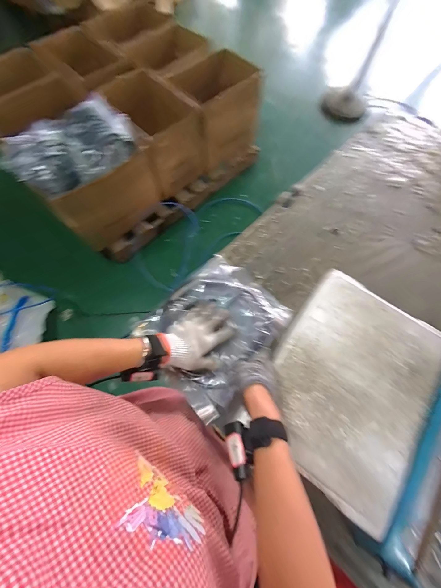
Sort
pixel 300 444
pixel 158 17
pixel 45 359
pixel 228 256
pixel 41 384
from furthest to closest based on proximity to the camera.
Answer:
pixel 158 17 → pixel 228 256 → pixel 300 444 → pixel 45 359 → pixel 41 384

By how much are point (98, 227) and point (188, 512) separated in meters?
1.31

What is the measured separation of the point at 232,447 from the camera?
1.085 feet

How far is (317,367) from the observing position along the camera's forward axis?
0.48 meters

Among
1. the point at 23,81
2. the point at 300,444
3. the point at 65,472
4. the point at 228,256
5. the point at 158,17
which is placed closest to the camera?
the point at 65,472

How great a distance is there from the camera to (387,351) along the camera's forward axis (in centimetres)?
49.4

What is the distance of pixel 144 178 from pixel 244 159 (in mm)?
797

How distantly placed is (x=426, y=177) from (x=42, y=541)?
1125mm

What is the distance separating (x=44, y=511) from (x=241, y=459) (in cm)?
22.1

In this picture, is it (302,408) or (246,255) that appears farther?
(246,255)

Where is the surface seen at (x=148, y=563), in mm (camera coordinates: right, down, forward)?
(-52, 193, 171)

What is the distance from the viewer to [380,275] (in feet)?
2.04

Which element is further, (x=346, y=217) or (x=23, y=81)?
(x=23, y=81)

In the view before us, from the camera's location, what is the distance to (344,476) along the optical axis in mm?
412

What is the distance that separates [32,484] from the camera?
176 millimetres

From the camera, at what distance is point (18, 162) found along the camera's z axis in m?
0.94

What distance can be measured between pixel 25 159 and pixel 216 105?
96.2 centimetres

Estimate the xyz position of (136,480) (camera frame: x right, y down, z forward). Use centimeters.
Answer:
(-7.7, 17.1, 21.9)

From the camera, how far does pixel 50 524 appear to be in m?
0.17

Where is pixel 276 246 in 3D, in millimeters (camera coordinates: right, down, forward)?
(152, -131, 654)

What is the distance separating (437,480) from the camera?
1.328 ft

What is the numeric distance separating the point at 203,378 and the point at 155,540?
292 mm

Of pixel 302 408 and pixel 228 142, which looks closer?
pixel 302 408
